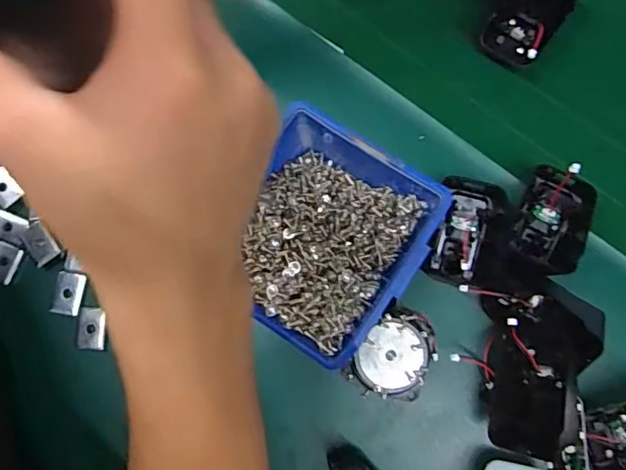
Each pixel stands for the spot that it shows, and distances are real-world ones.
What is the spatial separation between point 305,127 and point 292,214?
0.054 metres

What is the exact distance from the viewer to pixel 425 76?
0.392 meters

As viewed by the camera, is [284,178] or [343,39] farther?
[343,39]

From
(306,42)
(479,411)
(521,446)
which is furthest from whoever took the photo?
(306,42)

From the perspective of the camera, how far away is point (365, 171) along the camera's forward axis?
0.335 meters

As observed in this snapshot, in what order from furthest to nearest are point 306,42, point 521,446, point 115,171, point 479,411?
1. point 306,42
2. point 479,411
3. point 521,446
4. point 115,171

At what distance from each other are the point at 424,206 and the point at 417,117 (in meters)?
0.083

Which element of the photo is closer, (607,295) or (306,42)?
(607,295)

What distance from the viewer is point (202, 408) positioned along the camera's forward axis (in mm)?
204

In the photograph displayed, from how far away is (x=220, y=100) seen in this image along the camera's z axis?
0.154 meters

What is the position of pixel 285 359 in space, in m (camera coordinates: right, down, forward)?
(-0.018, 0.081, 0.349)

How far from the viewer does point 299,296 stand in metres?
0.315

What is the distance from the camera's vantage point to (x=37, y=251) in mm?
372

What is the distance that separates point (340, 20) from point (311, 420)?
28.7cm

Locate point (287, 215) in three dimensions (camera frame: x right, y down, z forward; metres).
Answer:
(-0.016, -0.012, 0.329)

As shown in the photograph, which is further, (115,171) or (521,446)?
(521,446)

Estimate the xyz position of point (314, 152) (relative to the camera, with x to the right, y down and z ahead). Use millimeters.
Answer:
(1, -55, 354)

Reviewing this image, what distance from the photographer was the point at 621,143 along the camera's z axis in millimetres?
363

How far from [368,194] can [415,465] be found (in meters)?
0.174

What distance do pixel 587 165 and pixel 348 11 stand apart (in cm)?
20.4

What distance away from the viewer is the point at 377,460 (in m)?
0.334

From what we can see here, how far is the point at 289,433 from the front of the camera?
33.9cm
